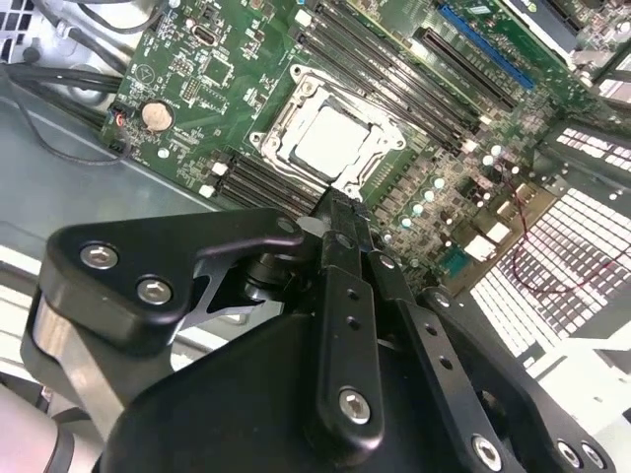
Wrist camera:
Behind the spot at (558, 457), at a greater camera distance, sits the spot at (594, 271), by 17.1 cm.
From the viewpoint of this photo, the spot at (267, 57) is 26.8 cm away.
Depth-wise, the spot at (202, 43) exceeds the spot at (586, 436) by 17.5 cm.
As for the spot at (449, 222) and the spot at (151, 266), the farther away is the spot at (449, 222).
